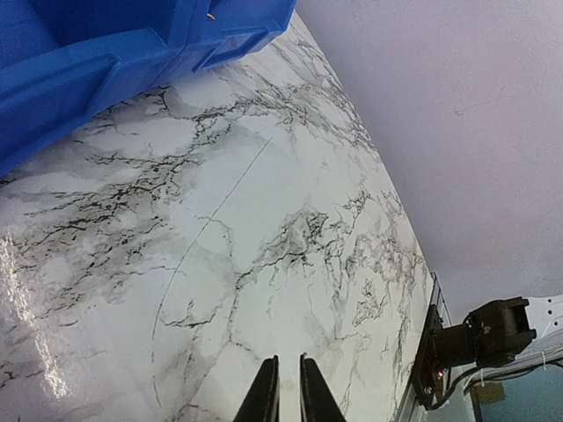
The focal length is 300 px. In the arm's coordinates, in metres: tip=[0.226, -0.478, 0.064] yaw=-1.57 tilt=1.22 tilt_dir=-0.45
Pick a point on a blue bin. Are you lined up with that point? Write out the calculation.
Blue bin: at (76, 57)
Where the gripper would land if lowered vertically: (203, 372)
Offset right in the image ~ -0.102 m
Offset up in the image ~ 0.071 m
Image right, in the arm's axes = (cos(yaw), sin(yaw)) = (cos(-1.57), sin(-1.57)) = (0.001, -1.000)
Image up, in the arm's axes = (-sin(yaw), cos(yaw)) = (1.000, 0.001)
Move = offset right * image right + offset up * image up = -0.102 * (0.001, -1.000) + 0.071 * (1.000, 0.001) = (0.071, 0.102) m
Goal = tip + move = (0.226, -0.478) + (0.071, 0.102) = (0.297, -0.376) m
Length of the move = sqrt(0.071**2 + 0.102**2) = 0.124 m
Lined up (within 0.02 m)? 0.124 >= 0.02, so no
